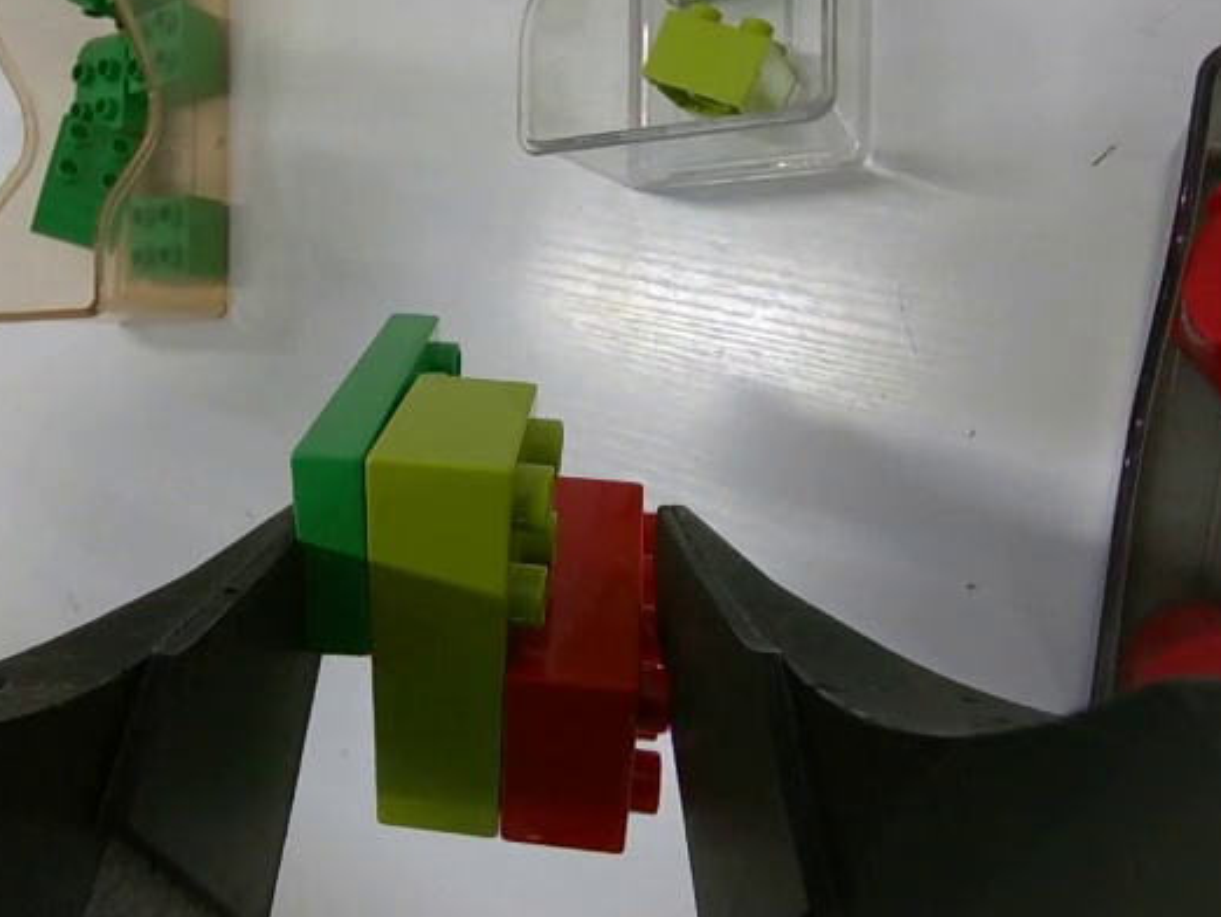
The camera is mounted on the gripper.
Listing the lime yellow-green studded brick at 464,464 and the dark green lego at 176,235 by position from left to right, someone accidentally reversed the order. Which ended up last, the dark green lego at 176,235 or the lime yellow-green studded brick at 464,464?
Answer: The dark green lego.
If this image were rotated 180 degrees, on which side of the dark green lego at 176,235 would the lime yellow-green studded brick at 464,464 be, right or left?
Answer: Left.
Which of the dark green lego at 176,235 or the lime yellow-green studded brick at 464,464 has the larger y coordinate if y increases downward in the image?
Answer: The lime yellow-green studded brick.
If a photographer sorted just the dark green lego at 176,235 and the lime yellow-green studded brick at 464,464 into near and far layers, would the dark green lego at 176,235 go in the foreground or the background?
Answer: The background.
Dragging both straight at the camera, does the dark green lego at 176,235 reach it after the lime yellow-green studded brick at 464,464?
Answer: Yes.
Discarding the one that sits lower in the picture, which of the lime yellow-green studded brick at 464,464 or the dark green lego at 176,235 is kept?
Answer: The dark green lego.
